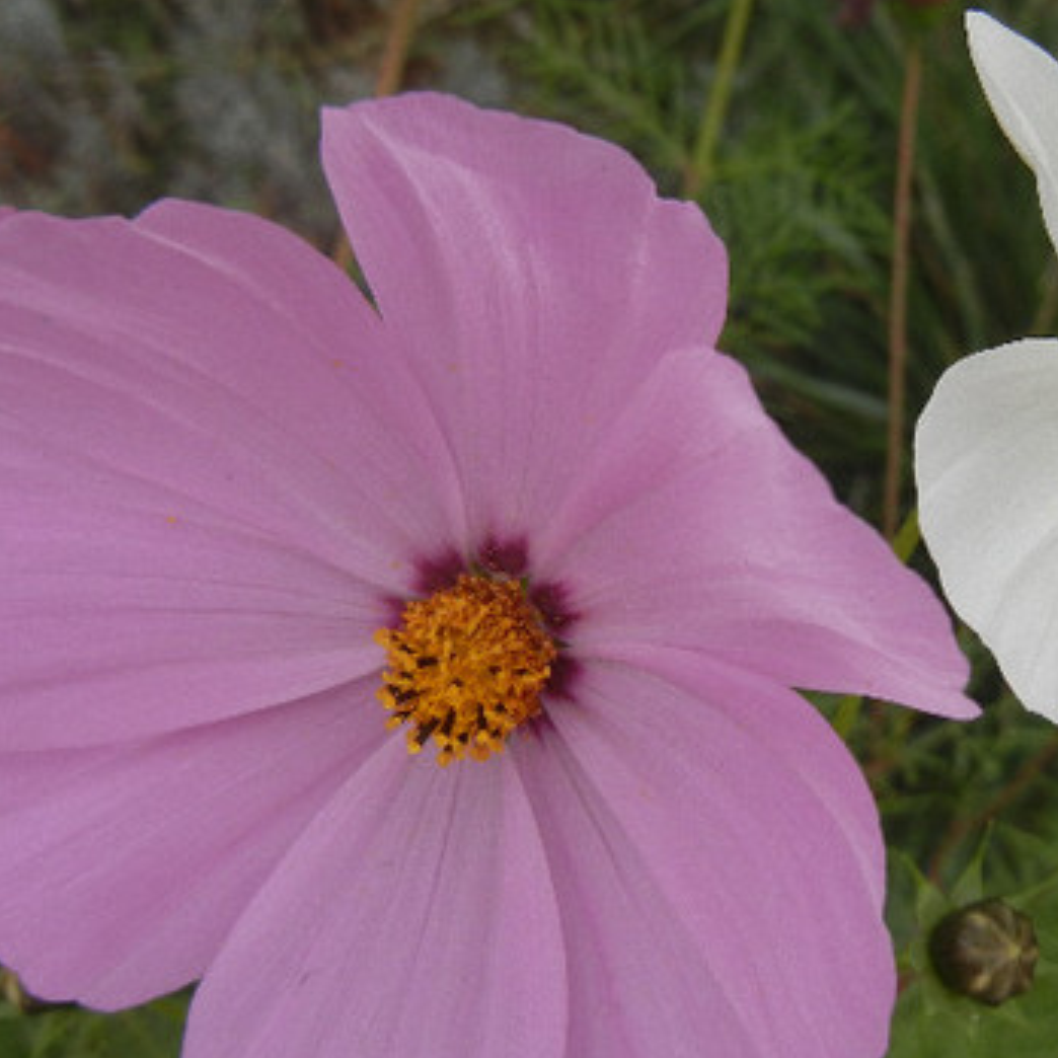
(1) From the camera, how far is the large pink cosmos flower at (x=408, y=670) in centimetres?
Solution: 17.0 centimeters
(2) Please determine how far apart the large pink cosmos flower at (x=408, y=670) and the thin stem at (x=901, y=296) are. Give it in centimetres.
Solution: 8.4 centimeters
(3) Find the depth of the thin stem at (x=901, y=296). Give it in centimetres.
Solution: 23.6 centimeters
(4) Not the pixel distance, the real one: how far is the point at (x=703, y=922) from the point at (x=460, y=755) in centimetres?
Solution: 2.3 centimeters
(5) What's the depth of the point at (x=703, y=922) in this frame in centimetres?
Solution: 16.2 centimeters
(6) the depth at the point at (x=342, y=661) in centimetres?
Solution: 17.3 centimeters
